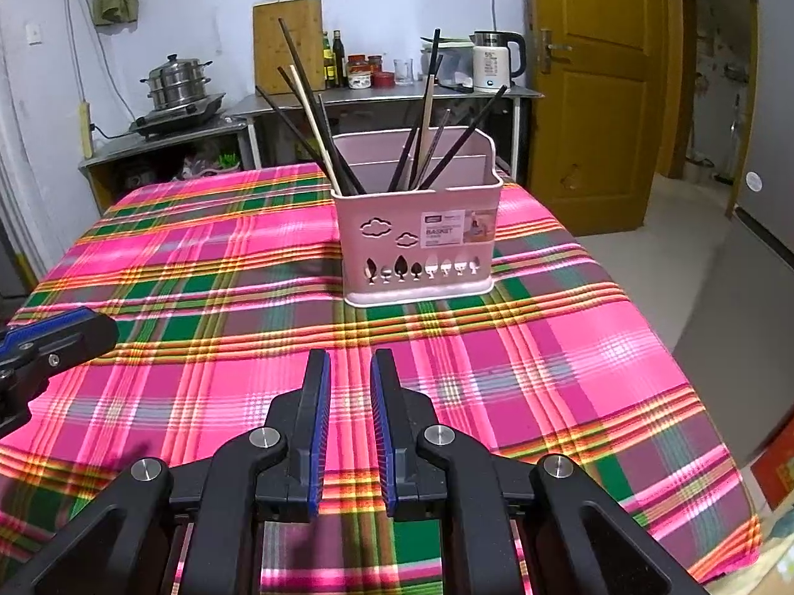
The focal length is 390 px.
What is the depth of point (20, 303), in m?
1.551
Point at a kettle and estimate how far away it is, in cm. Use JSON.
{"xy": [493, 63], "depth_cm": 119.4}
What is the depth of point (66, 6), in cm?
100.5
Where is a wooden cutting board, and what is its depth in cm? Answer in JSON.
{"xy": [302, 15], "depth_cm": 142.6}
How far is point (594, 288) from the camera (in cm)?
33.5
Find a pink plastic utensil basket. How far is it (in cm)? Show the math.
Pixel: (420, 244)
Opposite edges: (337, 222), (498, 208)
Size in pixels = √((498 − 337)² + (222 − 208)²) = 162 px
Actual size ≈ 13.9 cm
Distance from the camera = focal length × actual size / size in pixels = 390 × 13.9 / 162 = 33.5 cm
